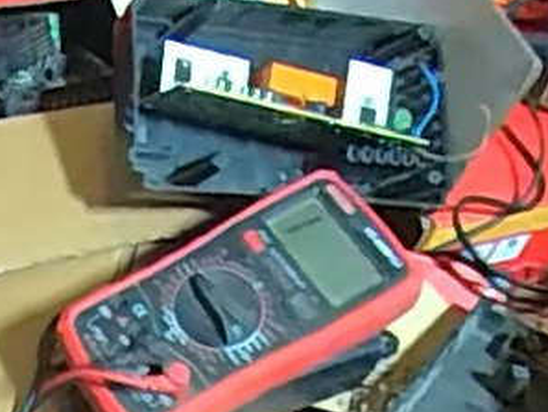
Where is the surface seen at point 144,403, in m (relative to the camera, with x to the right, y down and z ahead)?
(-0.064, 0.097, 0.514)

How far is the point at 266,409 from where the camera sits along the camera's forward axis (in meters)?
0.621

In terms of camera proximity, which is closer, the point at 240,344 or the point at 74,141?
the point at 240,344

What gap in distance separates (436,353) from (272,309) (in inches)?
6.02

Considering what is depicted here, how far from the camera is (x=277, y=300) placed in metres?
0.550

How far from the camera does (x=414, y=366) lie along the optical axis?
2.190 ft

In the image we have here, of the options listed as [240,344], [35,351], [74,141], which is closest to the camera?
[240,344]

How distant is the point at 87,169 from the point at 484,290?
266 mm

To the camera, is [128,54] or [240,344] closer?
[240,344]

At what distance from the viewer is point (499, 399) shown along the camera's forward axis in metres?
0.646

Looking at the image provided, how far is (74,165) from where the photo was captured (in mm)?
696

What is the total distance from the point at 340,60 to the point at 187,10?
11.2 centimetres

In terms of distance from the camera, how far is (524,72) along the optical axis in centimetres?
64.6

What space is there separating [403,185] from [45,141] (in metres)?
0.233

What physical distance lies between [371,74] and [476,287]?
159 mm

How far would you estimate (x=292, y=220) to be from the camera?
576mm

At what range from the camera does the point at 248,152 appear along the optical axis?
0.682 meters

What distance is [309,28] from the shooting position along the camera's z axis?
26.78 inches

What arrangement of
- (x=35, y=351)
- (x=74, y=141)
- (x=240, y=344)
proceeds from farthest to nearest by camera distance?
(x=74, y=141), (x=35, y=351), (x=240, y=344)

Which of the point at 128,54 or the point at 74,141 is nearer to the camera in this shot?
the point at 128,54

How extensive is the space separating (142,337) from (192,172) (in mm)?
125

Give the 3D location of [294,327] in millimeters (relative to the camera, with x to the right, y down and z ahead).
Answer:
(10, 62, 544)

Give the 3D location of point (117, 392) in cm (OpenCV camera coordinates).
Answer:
(-7.7, 9.2, 51.3)
